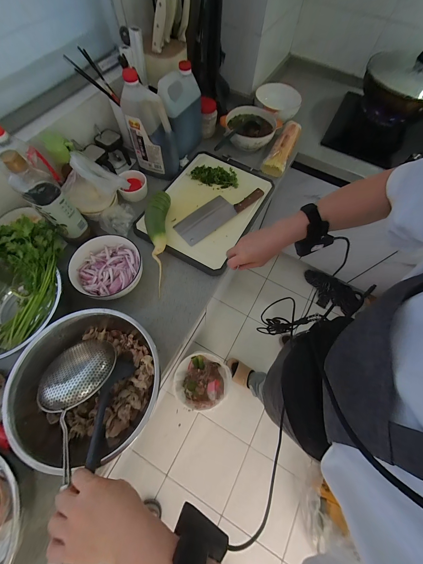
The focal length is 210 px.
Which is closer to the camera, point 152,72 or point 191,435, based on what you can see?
point 152,72

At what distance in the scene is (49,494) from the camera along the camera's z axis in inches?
17.06

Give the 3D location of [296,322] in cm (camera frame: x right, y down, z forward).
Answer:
(22.1, 10.7, 55.7)

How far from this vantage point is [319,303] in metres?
1.368

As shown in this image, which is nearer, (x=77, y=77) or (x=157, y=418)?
(x=77, y=77)

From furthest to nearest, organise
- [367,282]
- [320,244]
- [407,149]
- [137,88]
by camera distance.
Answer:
1. [367,282]
2. [407,149]
3. [137,88]
4. [320,244]

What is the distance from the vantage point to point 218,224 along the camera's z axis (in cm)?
64.9

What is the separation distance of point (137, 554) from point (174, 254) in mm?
539

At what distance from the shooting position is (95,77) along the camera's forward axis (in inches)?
21.97

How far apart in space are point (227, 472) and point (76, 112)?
1.547m

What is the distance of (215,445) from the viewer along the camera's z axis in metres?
1.086

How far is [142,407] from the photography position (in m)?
0.451

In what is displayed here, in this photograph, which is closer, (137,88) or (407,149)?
(137,88)

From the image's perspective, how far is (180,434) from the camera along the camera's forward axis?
109.2cm

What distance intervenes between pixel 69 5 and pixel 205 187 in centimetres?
52.0

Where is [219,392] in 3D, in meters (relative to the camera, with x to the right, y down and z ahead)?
(0.038, 0.499, 0.968)

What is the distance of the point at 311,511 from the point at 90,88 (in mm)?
1715

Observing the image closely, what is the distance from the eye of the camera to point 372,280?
122.5 cm

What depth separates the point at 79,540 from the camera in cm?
24.9

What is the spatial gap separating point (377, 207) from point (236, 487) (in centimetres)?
129.7

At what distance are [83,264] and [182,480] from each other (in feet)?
3.634

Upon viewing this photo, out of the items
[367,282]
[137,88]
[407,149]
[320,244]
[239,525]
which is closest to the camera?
[320,244]

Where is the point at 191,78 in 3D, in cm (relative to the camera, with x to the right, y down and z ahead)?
(-5.7, -58.1, 61.2)
